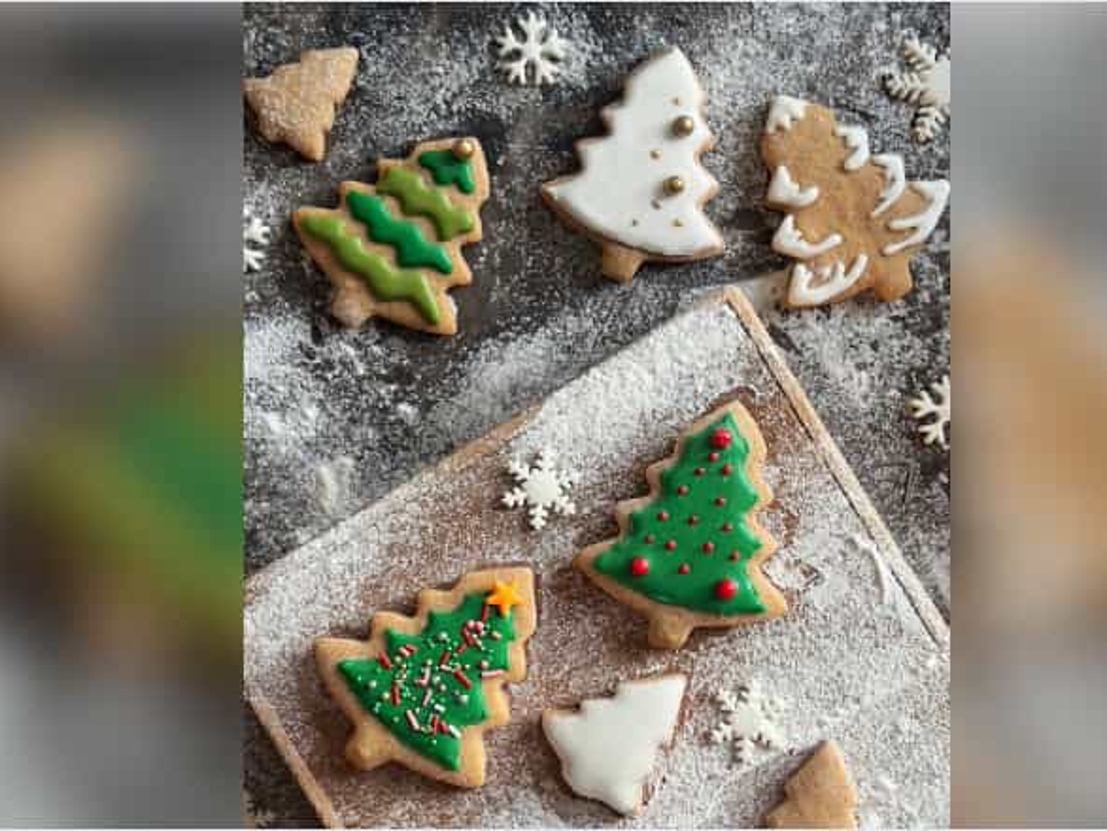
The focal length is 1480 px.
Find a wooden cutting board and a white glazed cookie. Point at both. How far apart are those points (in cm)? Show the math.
Wooden cutting board: pixel (596, 641), depth ≈ 50.0 cm
White glazed cookie: pixel (645, 174), depth ≈ 50.0 cm
Offset across the image ≈ 15.9 cm
Depth offset = 50.0 − 50.0 = 0.0 cm
Distance = √(offset across the image² + depth offset²) = √(15.9² + 0.0²) = 15.9 cm
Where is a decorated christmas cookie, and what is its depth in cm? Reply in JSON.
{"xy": [694, 535], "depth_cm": 49.0}
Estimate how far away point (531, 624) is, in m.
0.495
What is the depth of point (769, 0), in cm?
51.1
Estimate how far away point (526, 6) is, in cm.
50.5
